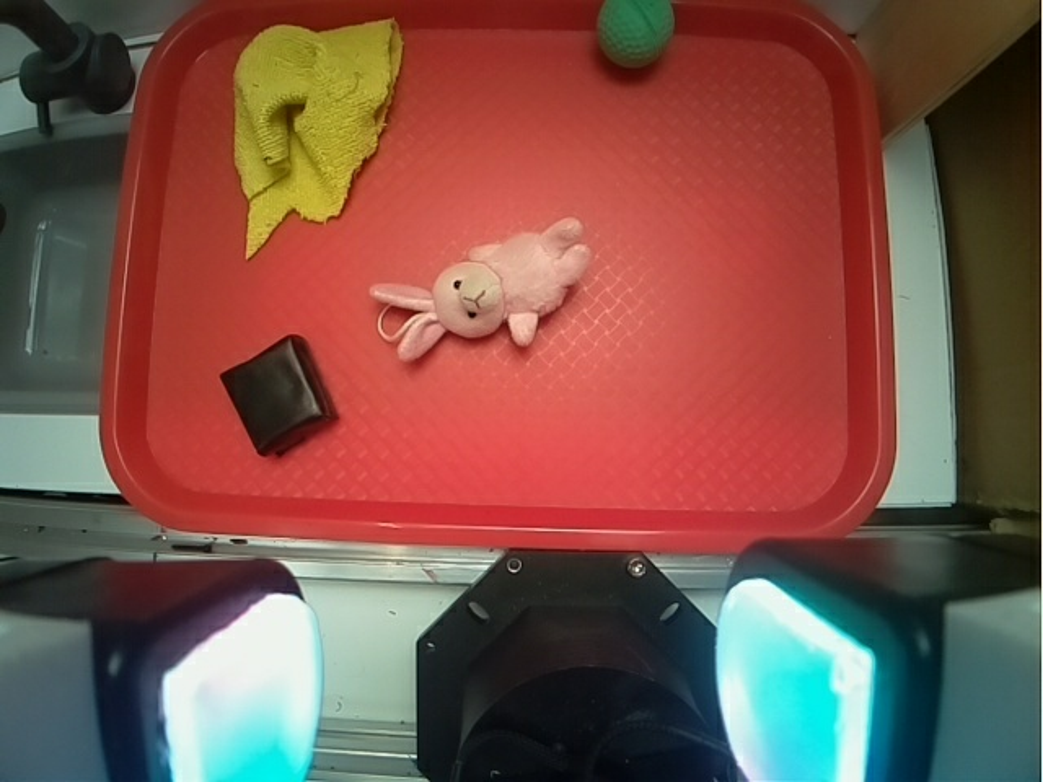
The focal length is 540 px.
Could a parallel gripper set to 140mm close around the bright yellow terry cloth? (yes/no) Answer: Yes.
I'm curious how wide the small black glossy block is. Use mm. Roughly is fine. Answer: 42mm.
closer to camera: the glossy red plastic tray or the pink plush rabbit? Answer: The pink plush rabbit.
Determine the distance from the glossy red plastic tray @ (717,325) to the pink plush rabbit @ (484,294). Use mm. Roughly is fine. Answer: 129mm.
